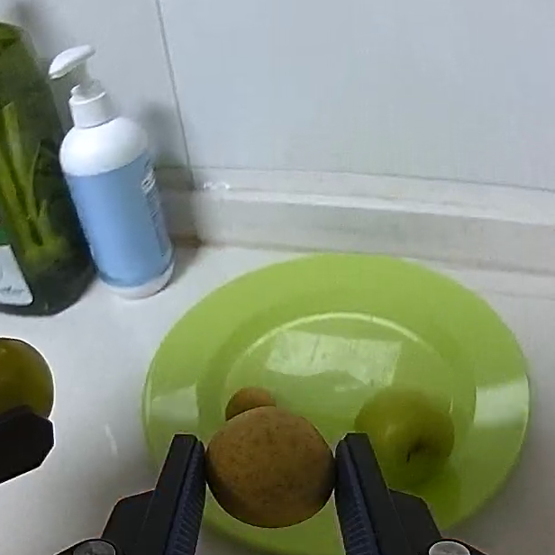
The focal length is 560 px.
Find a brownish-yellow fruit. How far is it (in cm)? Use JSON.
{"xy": [270, 467], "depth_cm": 11.1}
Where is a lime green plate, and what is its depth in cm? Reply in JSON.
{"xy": [477, 347], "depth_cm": 31.9}
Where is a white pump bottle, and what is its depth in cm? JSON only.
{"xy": [117, 184], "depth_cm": 34.9}
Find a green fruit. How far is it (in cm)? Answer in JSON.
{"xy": [4, 381], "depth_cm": 13.8}
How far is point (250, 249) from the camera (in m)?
0.451
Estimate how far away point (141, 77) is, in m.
0.391
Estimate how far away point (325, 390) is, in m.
0.325
